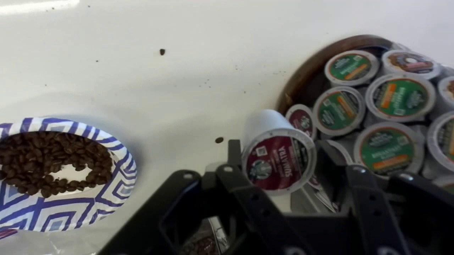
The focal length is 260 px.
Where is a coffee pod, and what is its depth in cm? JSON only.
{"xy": [279, 151], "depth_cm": 15.5}
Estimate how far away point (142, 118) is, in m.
0.282
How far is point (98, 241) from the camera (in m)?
0.375
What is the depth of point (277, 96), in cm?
32.7
